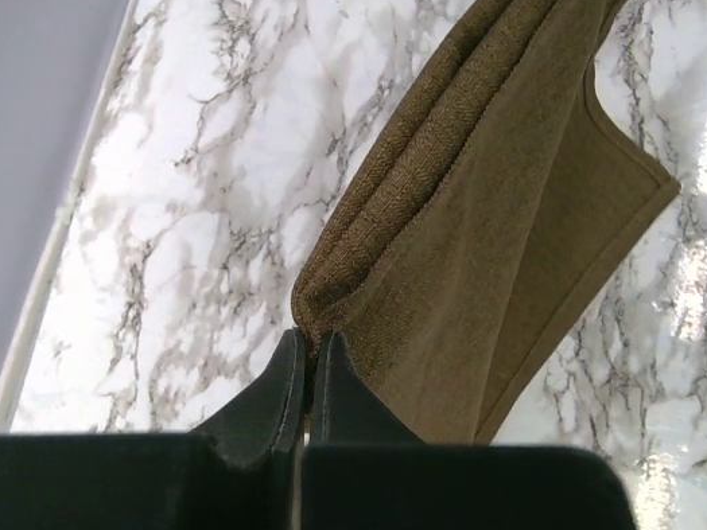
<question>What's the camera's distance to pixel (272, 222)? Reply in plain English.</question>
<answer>Around 37.9 centimeters.</answer>
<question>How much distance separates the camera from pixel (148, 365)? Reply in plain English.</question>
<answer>It's about 38.0 centimeters away.</answer>
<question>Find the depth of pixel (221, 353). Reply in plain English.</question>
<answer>37.0 centimeters or so.</answer>
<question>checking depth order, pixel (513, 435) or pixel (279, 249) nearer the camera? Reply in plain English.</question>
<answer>The nearer one is pixel (513, 435).</answer>
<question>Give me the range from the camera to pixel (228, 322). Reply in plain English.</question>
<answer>Close to 37.3 centimeters.</answer>
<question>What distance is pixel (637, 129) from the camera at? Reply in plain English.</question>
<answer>Maybe 33.9 centimeters.</answer>
